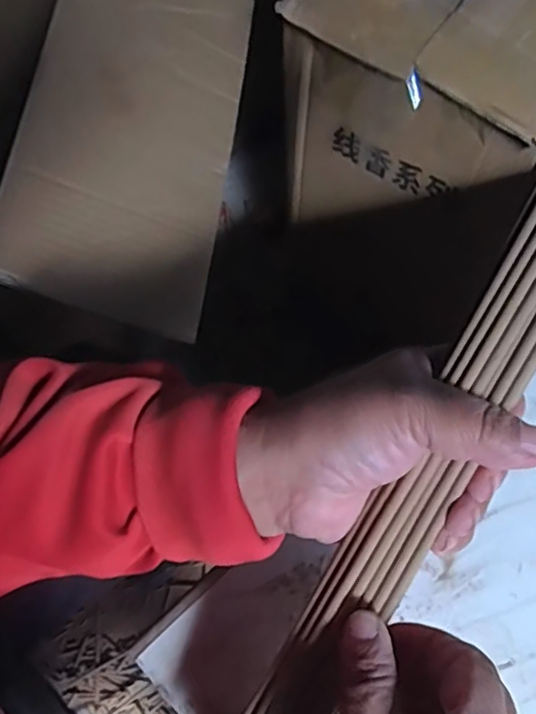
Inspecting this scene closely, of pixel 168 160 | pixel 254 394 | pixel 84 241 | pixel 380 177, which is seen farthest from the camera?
pixel 380 177

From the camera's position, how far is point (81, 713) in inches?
26.19

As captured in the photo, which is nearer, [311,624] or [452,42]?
[311,624]

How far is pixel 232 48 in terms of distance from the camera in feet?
1.911

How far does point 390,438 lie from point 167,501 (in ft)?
0.304

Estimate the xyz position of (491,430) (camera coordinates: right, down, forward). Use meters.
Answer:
(0.079, 0.027, 0.216)

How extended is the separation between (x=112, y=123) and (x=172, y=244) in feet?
0.348

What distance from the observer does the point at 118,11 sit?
21.00 inches

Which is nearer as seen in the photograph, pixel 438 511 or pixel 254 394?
pixel 438 511

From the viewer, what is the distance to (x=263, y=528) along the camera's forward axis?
25.5 cm

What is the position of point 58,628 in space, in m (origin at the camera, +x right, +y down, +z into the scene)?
(-0.250, 0.326, 0.706)

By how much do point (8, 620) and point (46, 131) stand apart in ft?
1.800

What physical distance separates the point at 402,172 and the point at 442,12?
0.128 metres

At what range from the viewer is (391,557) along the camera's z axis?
0.233 metres

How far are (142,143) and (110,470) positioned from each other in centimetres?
34.6

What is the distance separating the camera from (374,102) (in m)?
0.572

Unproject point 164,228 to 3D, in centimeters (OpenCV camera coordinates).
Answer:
(-8.1, -9.7, 50.1)

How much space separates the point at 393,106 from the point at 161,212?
22.4cm

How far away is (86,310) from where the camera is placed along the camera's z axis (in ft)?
1.494

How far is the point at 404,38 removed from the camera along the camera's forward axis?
546mm

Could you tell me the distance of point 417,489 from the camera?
0.233 m

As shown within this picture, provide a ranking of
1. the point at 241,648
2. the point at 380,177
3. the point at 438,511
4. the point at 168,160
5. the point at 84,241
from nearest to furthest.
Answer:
the point at 438,511 → the point at 241,648 → the point at 84,241 → the point at 168,160 → the point at 380,177
